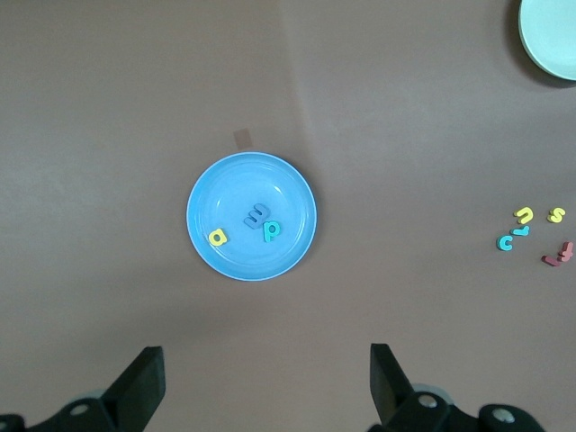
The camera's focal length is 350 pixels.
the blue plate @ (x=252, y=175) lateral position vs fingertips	left by 5.0 centimeters
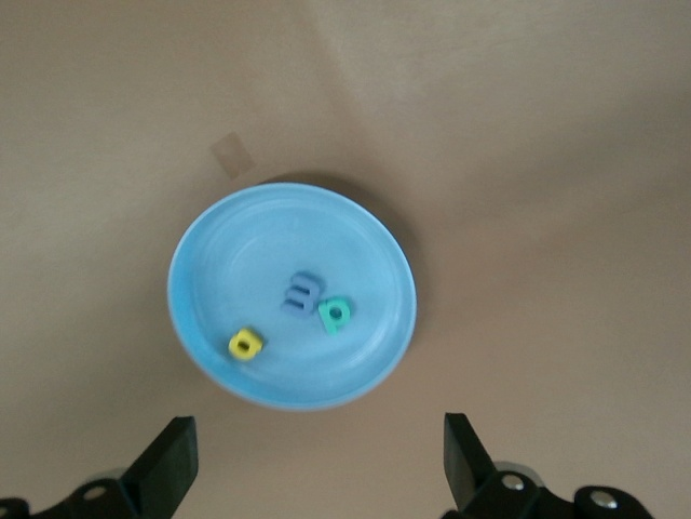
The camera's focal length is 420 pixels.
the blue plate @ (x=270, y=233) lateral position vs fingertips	left by 5.2 centimeters
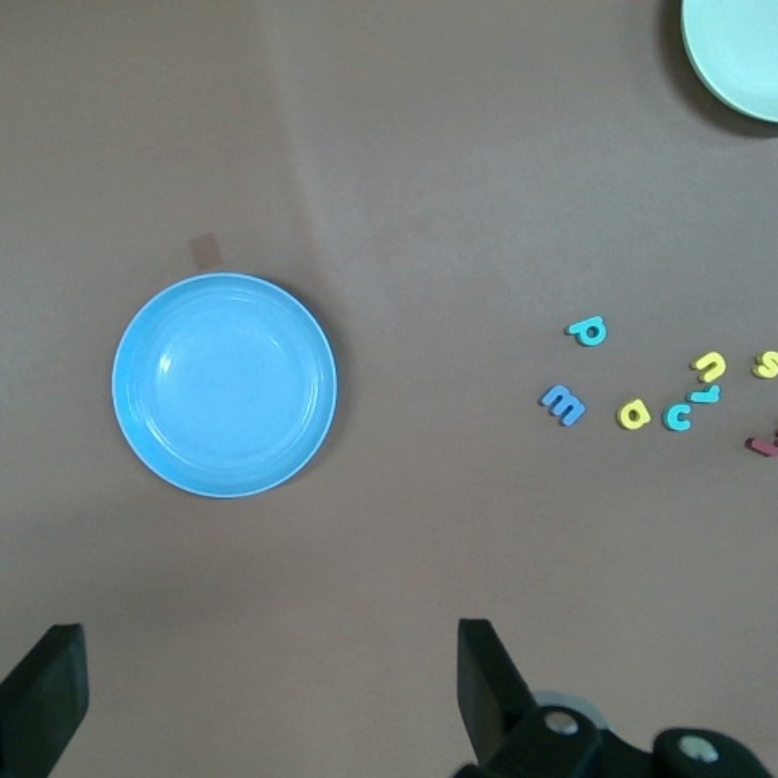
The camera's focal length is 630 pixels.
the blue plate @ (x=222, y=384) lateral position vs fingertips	left by 7.4 centimeters
